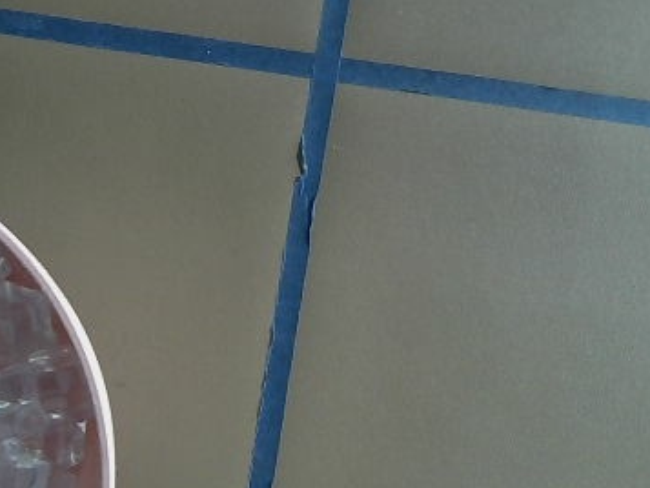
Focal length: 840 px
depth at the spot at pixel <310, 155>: 13.5 in
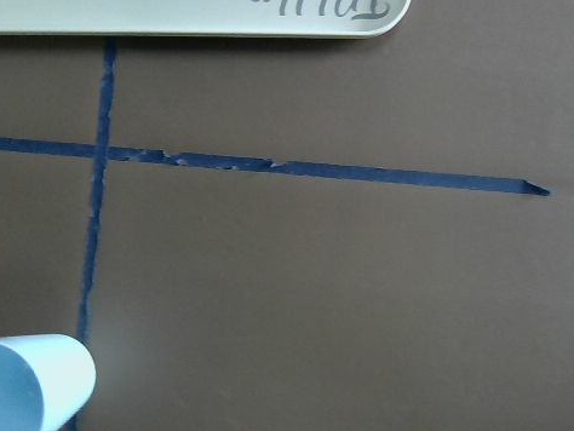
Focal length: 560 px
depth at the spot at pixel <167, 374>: 15.7 in
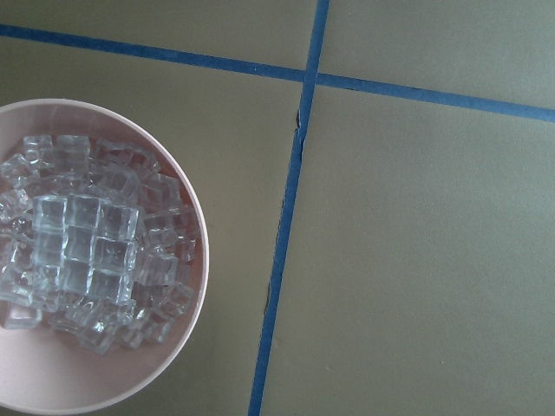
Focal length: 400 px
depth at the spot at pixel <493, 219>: 13.5 in
